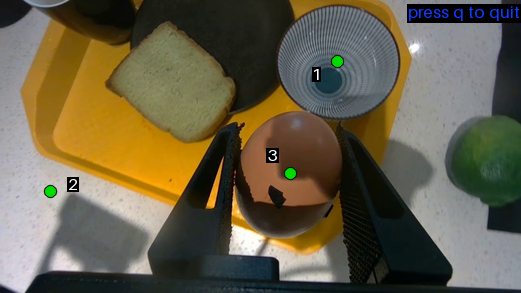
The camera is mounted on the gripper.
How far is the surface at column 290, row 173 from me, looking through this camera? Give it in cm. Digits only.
10

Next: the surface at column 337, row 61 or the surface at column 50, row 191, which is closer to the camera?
surface at column 337, row 61

